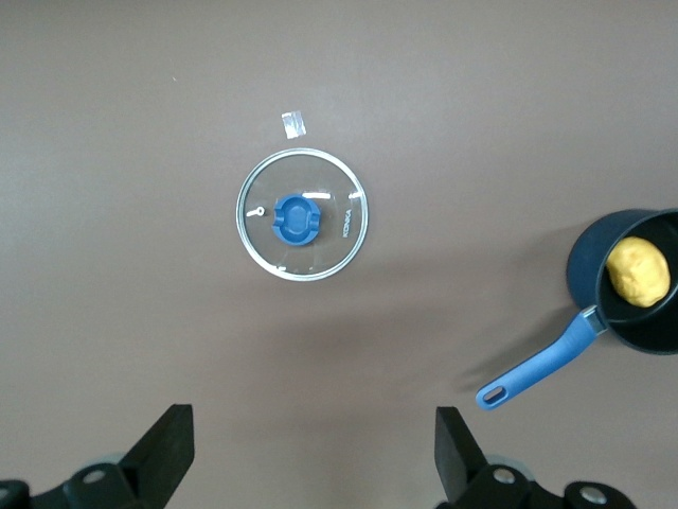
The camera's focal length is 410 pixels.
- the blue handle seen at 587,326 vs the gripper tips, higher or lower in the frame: higher
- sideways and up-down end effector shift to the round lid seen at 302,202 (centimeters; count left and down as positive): 3.7, -10.1
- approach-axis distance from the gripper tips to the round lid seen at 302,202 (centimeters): 33.0
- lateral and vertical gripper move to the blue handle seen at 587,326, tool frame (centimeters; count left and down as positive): -29.4, 4.2
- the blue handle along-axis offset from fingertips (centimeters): 30.6
